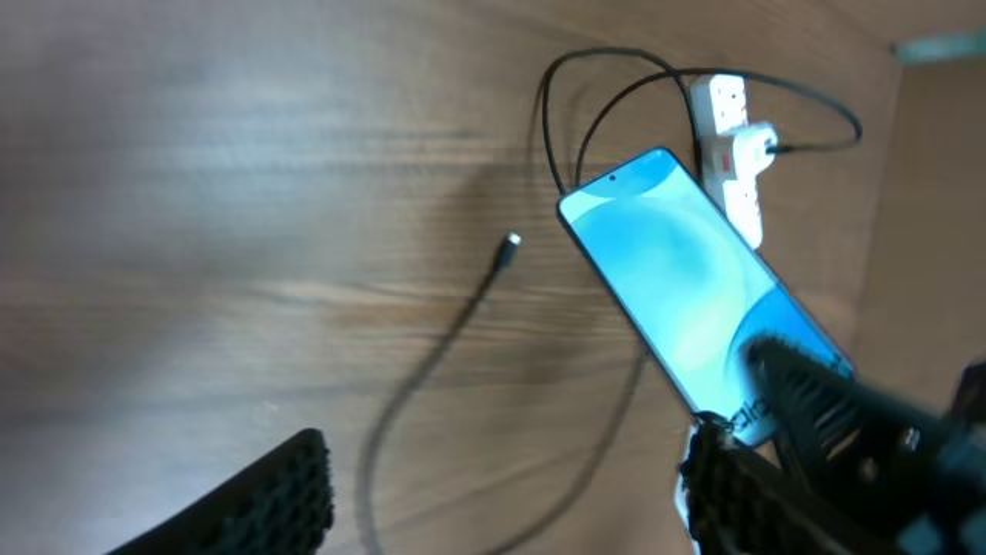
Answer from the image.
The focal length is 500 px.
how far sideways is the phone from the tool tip 106 mm to the right.
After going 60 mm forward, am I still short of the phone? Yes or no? Yes.
